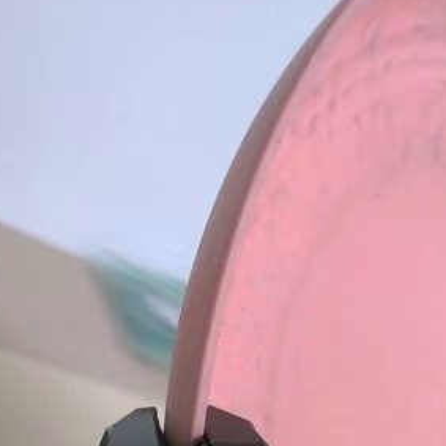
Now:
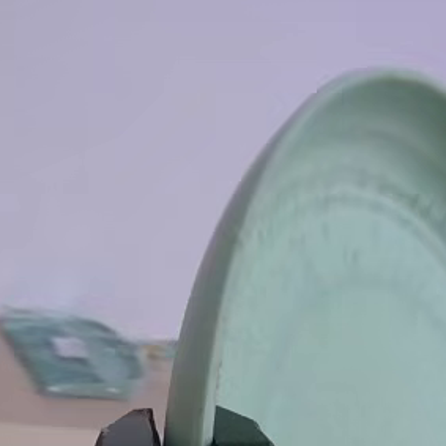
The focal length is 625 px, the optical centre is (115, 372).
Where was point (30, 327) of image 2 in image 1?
[126, 278]
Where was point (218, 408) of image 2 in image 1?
on the gripper
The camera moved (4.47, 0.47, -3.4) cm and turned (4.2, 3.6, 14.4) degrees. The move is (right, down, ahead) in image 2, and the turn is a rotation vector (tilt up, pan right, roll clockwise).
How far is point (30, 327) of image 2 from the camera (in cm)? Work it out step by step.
In image 1: (126, 278)
Lens distortion: small
Without the rotation = (126, 278) rotated by (-4.2, -3.6, -14.4) degrees = (69, 329)
Shift in x = 69 - 30 = 39 px
Pixels from centre = 69 - 115 = -46 px
Depth = (focal length * move right - pixels from centre * move ahead) / shift = (625 * 4.47 - (-46) * (-3.4)) / 39 = (2793.75 - 156.4) / 39 = 2637.35 / 39 = 67.6 cm
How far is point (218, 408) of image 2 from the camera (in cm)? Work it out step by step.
In image 1: it moves with the camera, so can't triangulate
Depth: about 8.4 cm
